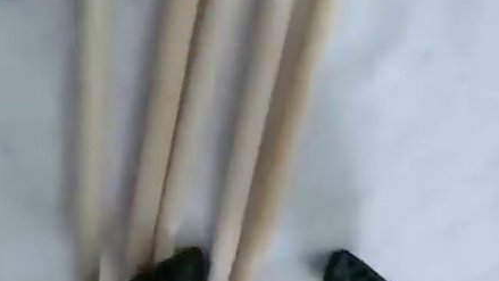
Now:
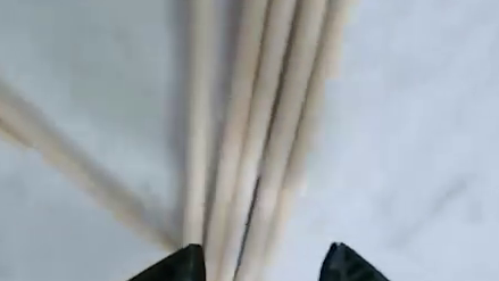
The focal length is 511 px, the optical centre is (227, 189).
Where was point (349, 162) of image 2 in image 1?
[264, 276]
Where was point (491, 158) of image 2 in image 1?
[418, 273]
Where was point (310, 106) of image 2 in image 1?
[217, 217]
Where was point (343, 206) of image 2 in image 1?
out of view
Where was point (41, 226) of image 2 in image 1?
out of view
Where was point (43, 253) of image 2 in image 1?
out of view
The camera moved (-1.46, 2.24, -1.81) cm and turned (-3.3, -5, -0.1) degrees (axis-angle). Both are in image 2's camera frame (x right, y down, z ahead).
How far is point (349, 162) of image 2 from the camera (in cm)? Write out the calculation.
Same point in image 1: (264, 276)
Lens distortion: small
Without the rotation = (264, 276) rotated by (3.3, 5, 0.1) degrees = (309, 247)
Parallax in y = 247 − 162 = 85 px
Pixels from centre = 247 − 189 = 58 px
Depth = (focal length × move down − pixels from centre × move ahead) / parallax = (511 × 2.24 − 58 × (-1.81)) / 85 = (1144.64 − (-104.98)) / 85 = 1249.62 / 85 = 14.7 cm
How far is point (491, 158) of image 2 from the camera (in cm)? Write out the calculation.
Same point in image 1: (418, 273)
Lens distortion: small
Without the rotation = (418, 273) rotated by (3.3, 5, 0.1) degrees = (469, 246)
Parallax in y = 246 − 158 = 88 px
Pixels from centre = 246 − 189 = 57 px
Depth = (focal length × move down − pixels from centre × move ahead) / parallax = (511 × 2.24 − 57 × (-1.81)) / 88 = (1144.64 − (-103.17)) / 88 = 1247.81 / 88 = 14.2 cm
